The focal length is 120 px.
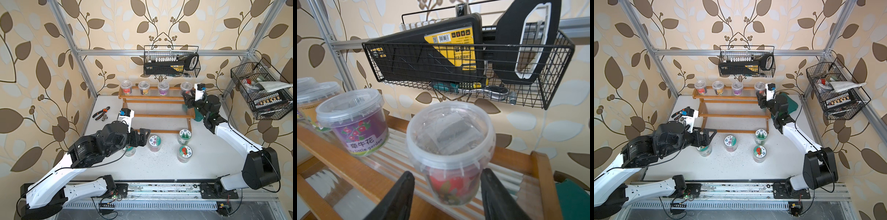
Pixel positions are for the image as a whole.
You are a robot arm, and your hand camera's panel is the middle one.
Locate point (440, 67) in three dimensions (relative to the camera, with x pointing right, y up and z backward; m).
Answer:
(-0.005, 0.071, -0.219)

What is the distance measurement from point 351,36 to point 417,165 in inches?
26.25

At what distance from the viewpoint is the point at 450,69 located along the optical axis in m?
0.214

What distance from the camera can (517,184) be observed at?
0.117 m

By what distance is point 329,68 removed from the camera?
0.604 metres

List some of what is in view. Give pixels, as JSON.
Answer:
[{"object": "seed container", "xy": [451, 145]}]

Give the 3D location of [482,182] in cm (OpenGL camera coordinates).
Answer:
(2.9, -5.0, -9.1)

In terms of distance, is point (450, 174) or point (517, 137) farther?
point (517, 137)

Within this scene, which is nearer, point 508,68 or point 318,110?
point 318,110

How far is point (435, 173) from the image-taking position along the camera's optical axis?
0.080m

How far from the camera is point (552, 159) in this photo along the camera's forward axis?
0.376m

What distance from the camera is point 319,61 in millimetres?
570

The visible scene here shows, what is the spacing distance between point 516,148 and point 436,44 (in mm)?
395

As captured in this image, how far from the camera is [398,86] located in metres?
0.536

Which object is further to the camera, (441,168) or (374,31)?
(374,31)

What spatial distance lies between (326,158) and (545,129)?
1.563 ft

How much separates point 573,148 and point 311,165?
71.9cm

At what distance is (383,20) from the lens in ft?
1.382
